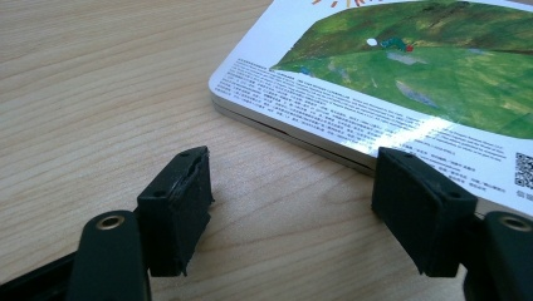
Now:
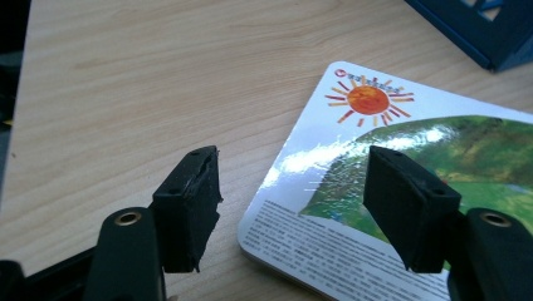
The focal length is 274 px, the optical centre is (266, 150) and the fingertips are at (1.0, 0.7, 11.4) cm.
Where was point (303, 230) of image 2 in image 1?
[273, 80]
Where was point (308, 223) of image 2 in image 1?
[278, 76]
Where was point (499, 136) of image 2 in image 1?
[465, 14]
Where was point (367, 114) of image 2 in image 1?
out of view
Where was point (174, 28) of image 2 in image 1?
out of view
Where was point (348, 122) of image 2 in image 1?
[323, 3]
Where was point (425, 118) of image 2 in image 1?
[396, 2]
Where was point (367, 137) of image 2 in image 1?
[340, 14]
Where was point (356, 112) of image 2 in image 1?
out of view
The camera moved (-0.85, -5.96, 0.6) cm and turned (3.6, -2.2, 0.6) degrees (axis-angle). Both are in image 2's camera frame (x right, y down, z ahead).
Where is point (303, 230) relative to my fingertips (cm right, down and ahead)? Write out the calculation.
Same point in image 1: (273, 80)
Lens distortion: small
With the camera's turn undone = (273, 80) rotated by (-3.6, 2.2, -0.6) degrees = (283, 98)
Parallax in y = 98 - 230 = -132 px
Pixels from centre = 98 - 150 = -52 px
Depth = (focal length · move down - pixels from centre · move ahead) / parallax = (274 · (-5.96) - (-52) · 0.6) / (-132) = (-1633.04 - (-31.2)) / (-132) = -1601.84 / (-132) = 12.1 cm
Right of the camera = (x - centre x) · depth / focal length = (303 - 266) · 12.1 / 274 = 1.6 cm
Down from the camera = (y - centre y) · depth / focal length = (230 - 150) · 12.1 / 274 = 3.5 cm
Offset = (right, down, depth) - fingertips = (1.6, 3.5, 12.1) - (1.0, 0.7, 11.4) = (0.6, 2.8, 0.7) cm
Between the fingers? no
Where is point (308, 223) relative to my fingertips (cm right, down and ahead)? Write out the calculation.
Same point in image 1: (278, 76)
Lens distortion: small
With the camera's turn undone = (278, 76) rotated by (-3.6, 2.2, -0.6) degrees = (288, 94)
Parallax in y = 94 - 223 = -129 px
Pixels from centre = 94 - 150 = -56 px
Depth = (focal length · move down - pixels from centre · move ahead) / parallax = (274 · (-5.96) - (-56) · 0.6) / (-129) = (-1633.04 - (-33.6)) / (-129) = -1599.44 / (-129) = 12.4 cm
Right of the camera = (x - centre x) · depth / focal length = (308 - 266) · 12.4 / 274 = 1.9 cm
Down from the camera = (y - centre y) · depth / focal length = (223 - 150) · 12.4 / 274 = 3.3 cm
Offset = (right, down, depth) - fingertips = (1.9, 3.3, 12.4) - (1.0, 0.7, 11.4) = (0.9, 2.6, 1.0) cm
Between the fingers? no
